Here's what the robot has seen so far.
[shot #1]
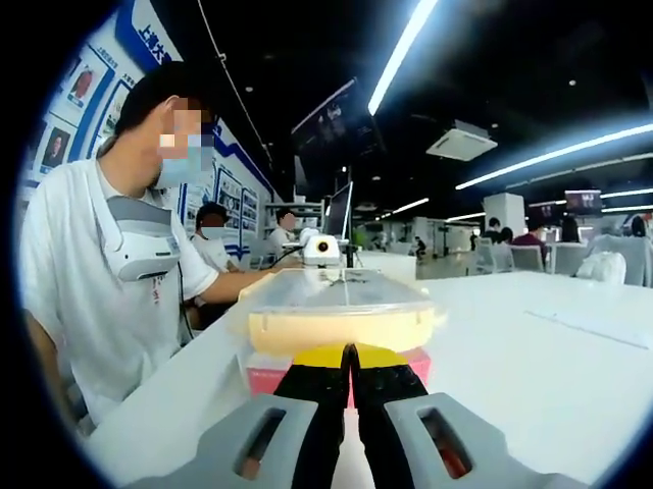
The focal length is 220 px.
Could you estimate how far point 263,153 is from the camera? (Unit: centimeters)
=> 394.4 cm
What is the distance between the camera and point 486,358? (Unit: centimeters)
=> 19.7 cm
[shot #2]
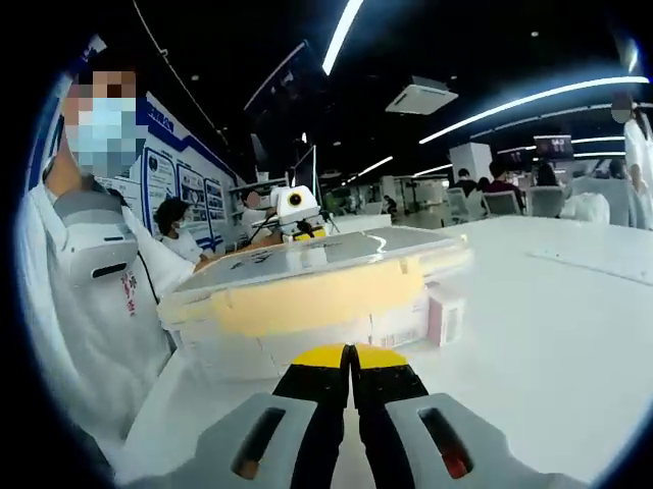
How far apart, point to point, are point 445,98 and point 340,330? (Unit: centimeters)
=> 399.8 cm
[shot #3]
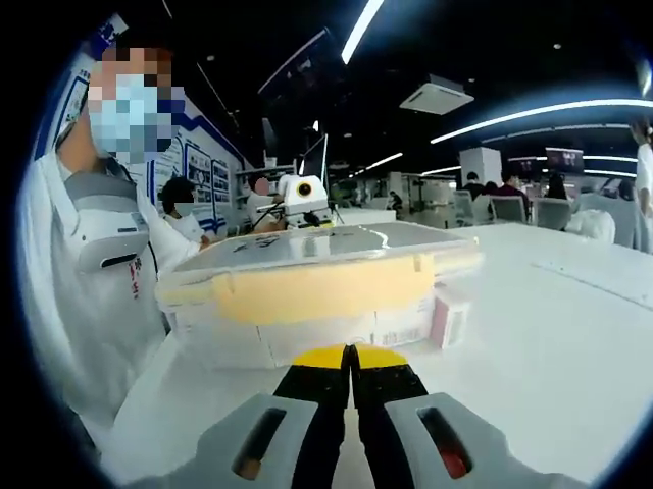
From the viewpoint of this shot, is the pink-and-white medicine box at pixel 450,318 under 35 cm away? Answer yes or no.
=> Yes
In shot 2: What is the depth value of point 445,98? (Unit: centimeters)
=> 268.7 cm
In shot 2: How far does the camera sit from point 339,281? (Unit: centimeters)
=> 13.2 cm
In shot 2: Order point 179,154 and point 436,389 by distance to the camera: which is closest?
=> Point 436,389
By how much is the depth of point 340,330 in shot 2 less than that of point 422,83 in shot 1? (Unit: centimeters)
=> 178.1 cm
